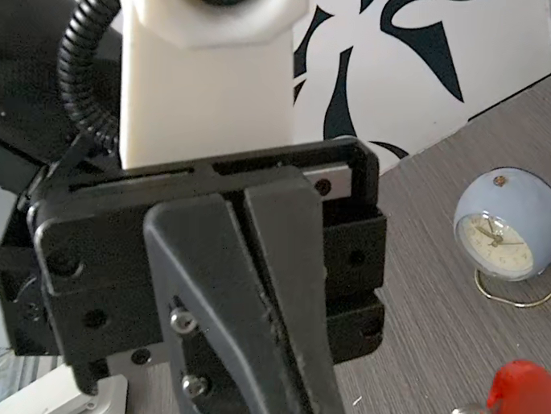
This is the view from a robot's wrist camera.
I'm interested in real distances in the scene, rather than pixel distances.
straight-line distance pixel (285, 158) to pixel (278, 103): 1.8 centimetres.
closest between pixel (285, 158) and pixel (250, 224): Pixel (250, 224).
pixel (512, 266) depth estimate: 42.6 centimetres.
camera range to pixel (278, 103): 14.9 centimetres.
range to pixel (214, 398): 14.8 centimetres.
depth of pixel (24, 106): 19.8 centimetres.
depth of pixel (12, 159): 21.2 centimetres.
